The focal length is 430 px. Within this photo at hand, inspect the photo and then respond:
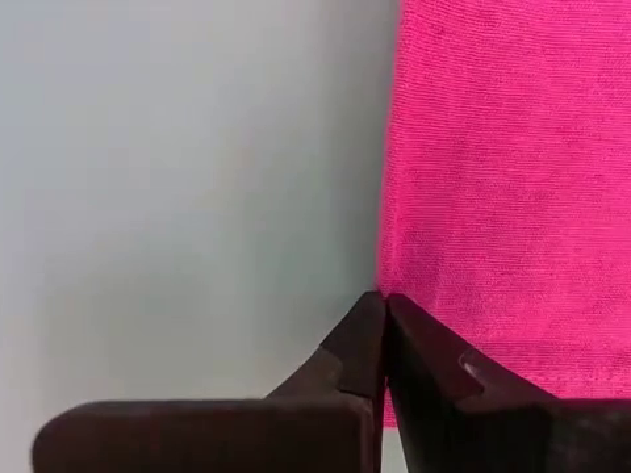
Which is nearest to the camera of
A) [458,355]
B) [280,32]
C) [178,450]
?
[178,450]

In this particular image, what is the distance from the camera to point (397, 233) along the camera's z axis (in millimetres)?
105

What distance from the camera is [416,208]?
10.5 cm

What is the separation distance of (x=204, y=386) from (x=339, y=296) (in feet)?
0.14

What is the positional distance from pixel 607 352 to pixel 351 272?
72 mm

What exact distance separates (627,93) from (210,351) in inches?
4.80

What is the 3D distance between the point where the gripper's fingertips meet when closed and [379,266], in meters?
0.01

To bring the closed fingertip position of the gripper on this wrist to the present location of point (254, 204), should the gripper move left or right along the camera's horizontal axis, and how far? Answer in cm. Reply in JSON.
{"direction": "left", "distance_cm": 3.2}

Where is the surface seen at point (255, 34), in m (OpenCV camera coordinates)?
(-0.013, -0.046, 0.097)

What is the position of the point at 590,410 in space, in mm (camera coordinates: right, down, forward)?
(23, 15, 34)

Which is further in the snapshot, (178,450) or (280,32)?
(280,32)

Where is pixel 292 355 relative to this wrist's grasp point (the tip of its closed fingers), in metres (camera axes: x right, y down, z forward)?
(-0.023, 0.011, 0.002)

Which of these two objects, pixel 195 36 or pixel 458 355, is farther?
pixel 195 36

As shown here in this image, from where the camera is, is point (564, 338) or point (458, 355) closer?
point (458, 355)

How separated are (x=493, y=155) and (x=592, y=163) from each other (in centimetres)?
2.5

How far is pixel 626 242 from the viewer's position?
0.342 ft

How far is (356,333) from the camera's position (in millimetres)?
80

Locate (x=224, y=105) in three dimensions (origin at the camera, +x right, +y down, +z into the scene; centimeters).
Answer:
(-2.1, -3.0, 10.0)

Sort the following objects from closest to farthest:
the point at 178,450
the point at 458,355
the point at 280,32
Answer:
the point at 178,450 < the point at 458,355 < the point at 280,32

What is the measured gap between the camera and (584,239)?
0.10 m

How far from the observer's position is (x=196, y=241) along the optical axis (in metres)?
0.11

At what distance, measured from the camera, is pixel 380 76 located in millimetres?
99

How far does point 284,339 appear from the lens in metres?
0.11

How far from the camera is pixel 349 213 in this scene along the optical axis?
0.10 meters
